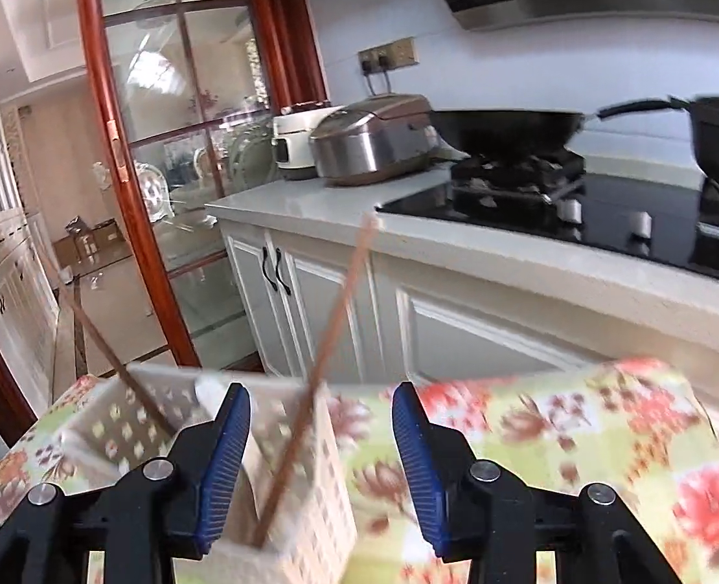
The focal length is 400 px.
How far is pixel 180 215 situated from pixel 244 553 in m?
1.400

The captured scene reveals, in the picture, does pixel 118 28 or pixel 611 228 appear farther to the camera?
pixel 118 28

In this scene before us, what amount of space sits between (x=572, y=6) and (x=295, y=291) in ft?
3.130

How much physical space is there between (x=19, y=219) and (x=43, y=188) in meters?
2.462

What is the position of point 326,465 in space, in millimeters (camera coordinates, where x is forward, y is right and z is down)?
(192, -15, 89)

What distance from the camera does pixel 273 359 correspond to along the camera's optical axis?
1.380 m

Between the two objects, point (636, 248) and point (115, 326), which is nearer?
point (636, 248)

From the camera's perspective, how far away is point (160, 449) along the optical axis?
0.764ft

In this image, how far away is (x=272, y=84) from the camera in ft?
4.589

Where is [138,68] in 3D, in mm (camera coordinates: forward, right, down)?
(1097, -757, -801)

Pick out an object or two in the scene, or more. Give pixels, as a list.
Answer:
- holder [289, 492]

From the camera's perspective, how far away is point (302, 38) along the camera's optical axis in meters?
1.345

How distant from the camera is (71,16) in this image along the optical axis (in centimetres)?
234.0

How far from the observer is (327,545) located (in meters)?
0.196

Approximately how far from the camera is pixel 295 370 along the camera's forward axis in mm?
1230

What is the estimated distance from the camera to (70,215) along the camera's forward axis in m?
4.447

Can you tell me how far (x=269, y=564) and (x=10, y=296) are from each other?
226.7 centimetres

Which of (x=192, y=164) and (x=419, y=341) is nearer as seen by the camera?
(x=419, y=341)
